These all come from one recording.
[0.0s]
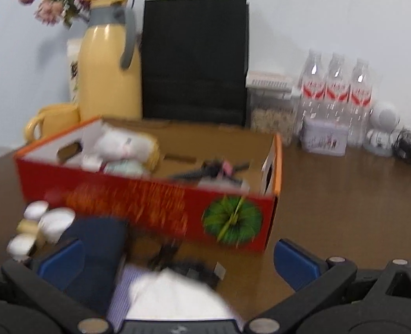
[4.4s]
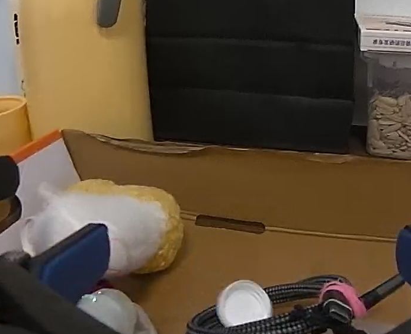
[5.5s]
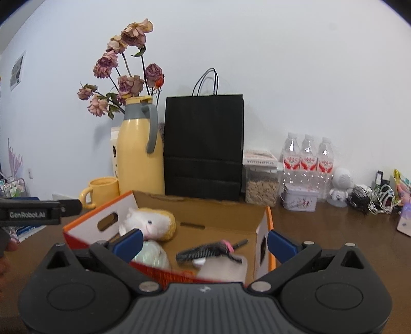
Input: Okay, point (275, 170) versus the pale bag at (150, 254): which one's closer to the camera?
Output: The pale bag at (150, 254).
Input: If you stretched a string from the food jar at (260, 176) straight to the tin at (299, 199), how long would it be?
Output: About 13.5 centimetres.
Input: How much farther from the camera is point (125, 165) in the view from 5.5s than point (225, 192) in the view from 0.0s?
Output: 21.6 centimetres.
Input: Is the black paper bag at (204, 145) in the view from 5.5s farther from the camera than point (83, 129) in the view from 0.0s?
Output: Yes.
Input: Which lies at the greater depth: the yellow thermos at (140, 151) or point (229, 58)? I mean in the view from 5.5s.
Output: Point (229, 58).
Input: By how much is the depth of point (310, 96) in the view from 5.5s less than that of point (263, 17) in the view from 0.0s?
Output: 12.1 centimetres.
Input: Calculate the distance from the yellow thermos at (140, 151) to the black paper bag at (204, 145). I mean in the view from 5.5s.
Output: About 19.6 centimetres.
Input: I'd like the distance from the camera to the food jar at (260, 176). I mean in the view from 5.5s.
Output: About 53.4 centimetres.
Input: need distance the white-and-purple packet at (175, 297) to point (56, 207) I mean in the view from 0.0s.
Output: About 21.8 centimetres.
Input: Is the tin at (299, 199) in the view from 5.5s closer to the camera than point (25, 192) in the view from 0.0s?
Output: No.
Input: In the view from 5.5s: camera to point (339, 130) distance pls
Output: About 53.9 centimetres.
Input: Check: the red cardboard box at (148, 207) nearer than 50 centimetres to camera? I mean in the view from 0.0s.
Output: Yes.
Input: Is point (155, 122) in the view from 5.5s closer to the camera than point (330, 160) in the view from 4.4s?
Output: No.
